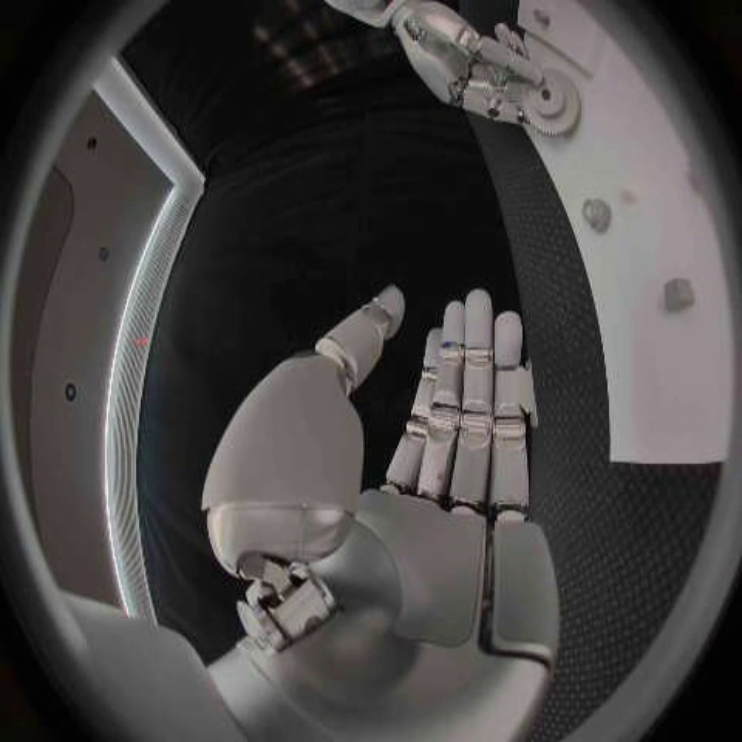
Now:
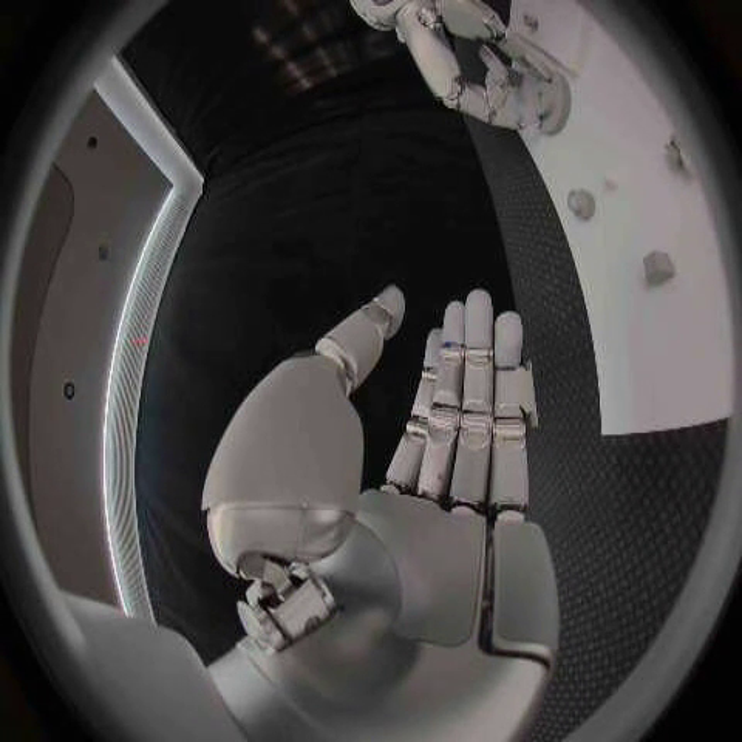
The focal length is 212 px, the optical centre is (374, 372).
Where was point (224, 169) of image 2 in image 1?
[225, 168]
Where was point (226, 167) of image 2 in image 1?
[226, 167]
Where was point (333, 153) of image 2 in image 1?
[334, 152]
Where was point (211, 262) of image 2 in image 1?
[211, 261]
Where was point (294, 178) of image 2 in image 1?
[295, 177]
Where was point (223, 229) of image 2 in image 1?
[224, 229]
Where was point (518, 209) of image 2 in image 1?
[526, 213]
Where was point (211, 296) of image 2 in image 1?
[211, 296]
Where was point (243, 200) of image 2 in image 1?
[244, 199]
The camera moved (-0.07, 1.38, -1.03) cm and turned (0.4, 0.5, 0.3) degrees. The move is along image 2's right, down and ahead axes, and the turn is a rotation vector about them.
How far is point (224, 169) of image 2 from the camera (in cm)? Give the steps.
Match in image 1: (225, 168)
Lens distortion: too large to triangulate
Depth ~ 108.6 cm
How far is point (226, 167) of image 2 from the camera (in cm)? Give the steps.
Match in image 1: (226, 167)
Lens distortion: too large to triangulate
Depth ~ 108.5 cm
